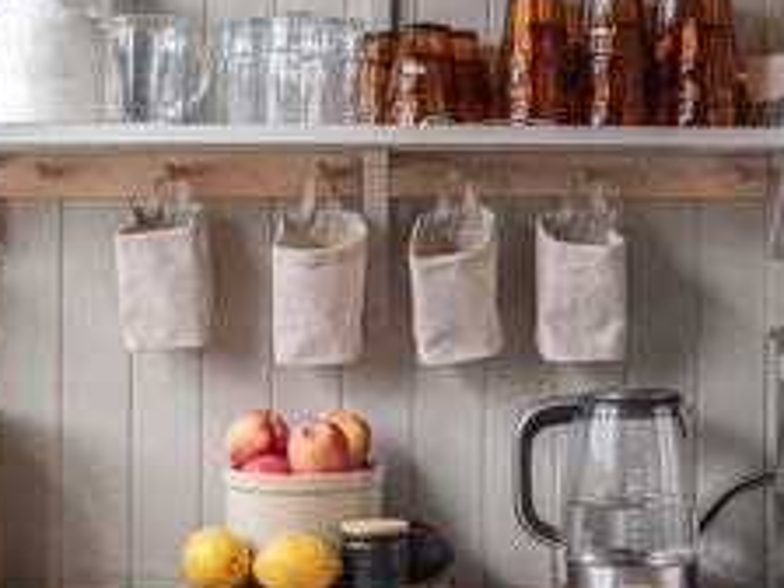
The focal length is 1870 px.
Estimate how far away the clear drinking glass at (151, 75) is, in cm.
232.4
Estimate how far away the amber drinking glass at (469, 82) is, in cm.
229.1
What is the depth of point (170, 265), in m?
2.352
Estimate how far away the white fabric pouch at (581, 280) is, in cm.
235.7
